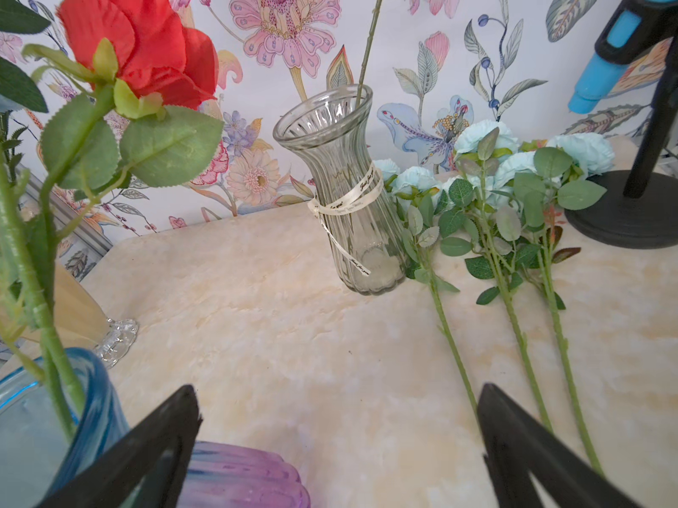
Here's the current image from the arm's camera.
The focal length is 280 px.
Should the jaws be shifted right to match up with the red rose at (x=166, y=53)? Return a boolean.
False
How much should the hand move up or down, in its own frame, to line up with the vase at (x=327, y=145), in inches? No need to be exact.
2 in up.
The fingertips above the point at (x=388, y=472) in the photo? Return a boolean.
True.
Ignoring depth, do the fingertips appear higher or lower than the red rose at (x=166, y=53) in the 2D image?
Lower.
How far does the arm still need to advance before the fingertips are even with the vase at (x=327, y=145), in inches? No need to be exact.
Approximately 7 in.
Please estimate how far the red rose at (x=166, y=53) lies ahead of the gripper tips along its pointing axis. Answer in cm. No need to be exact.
Approximately 12 cm.
